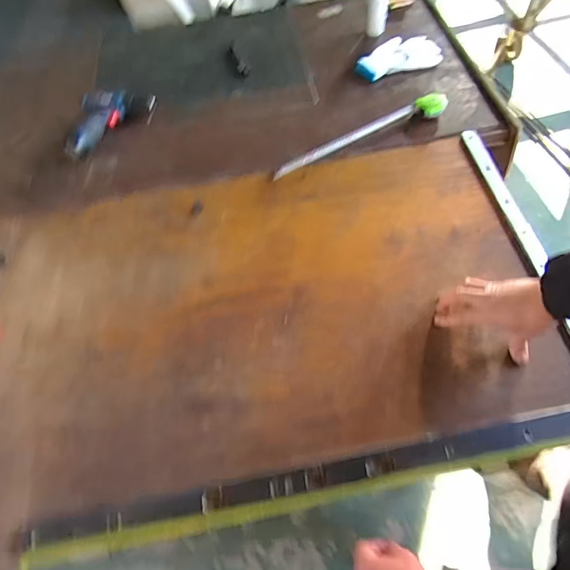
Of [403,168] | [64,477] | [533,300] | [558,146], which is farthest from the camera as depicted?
[558,146]

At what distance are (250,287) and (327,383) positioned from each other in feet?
0.738

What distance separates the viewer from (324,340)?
0.731 metres

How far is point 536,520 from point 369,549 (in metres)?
0.909

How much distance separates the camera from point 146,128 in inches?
40.40

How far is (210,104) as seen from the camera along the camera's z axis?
1.035m

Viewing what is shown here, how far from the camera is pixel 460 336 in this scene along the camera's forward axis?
70.1cm

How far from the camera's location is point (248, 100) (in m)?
0.991

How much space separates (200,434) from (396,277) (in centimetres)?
42.7

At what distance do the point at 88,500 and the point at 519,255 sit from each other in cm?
80.7

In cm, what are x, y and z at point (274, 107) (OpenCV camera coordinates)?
(-2.4, -42.6, 99.1)

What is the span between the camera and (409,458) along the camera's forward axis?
2.007 ft

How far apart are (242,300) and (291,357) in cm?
13.9

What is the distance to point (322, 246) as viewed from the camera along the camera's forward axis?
0.809 metres

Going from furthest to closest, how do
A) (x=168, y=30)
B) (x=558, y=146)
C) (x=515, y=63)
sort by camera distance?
1. (x=515, y=63)
2. (x=558, y=146)
3. (x=168, y=30)

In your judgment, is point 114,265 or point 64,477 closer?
point 64,477

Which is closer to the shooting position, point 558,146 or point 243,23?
point 243,23

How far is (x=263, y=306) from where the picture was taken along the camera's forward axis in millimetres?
763

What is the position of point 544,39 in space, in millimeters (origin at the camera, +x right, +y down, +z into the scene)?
(1332, -1262, 2047)

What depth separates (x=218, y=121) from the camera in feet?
3.317

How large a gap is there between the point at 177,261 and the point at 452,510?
1067mm

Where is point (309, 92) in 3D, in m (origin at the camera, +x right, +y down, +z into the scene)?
(0.060, -0.465, 0.991)

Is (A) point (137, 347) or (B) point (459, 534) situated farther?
(B) point (459, 534)
